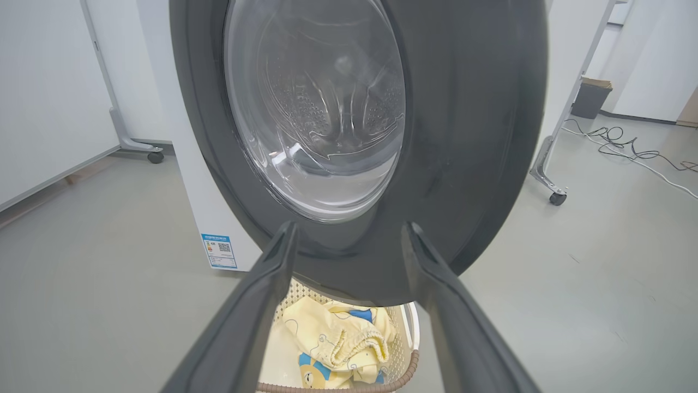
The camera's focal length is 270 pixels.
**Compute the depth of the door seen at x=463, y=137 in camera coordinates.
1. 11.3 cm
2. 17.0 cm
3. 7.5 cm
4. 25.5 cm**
2

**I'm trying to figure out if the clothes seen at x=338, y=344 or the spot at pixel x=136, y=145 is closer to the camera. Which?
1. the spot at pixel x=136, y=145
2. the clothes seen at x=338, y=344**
2

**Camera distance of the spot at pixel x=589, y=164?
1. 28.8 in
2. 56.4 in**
2

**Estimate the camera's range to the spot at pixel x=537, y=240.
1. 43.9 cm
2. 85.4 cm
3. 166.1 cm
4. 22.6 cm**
2

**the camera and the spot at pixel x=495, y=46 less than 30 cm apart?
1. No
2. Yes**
2

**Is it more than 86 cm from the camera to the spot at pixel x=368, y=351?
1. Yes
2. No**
2

